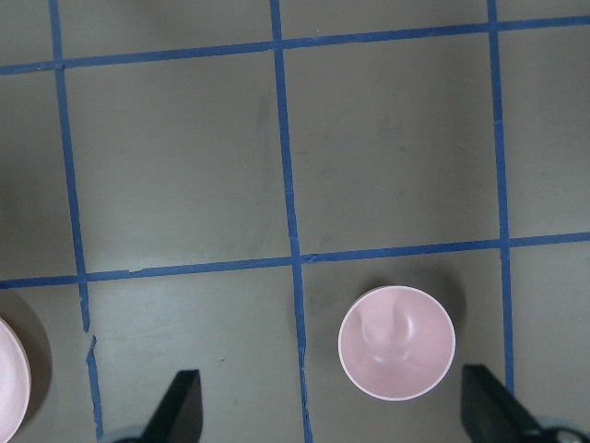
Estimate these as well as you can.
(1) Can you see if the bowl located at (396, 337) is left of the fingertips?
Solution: Nope
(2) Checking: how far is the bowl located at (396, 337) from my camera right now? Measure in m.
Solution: 0.485 m
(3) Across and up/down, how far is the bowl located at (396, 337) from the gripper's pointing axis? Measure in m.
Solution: Right by 0.098 m; down by 0.105 m
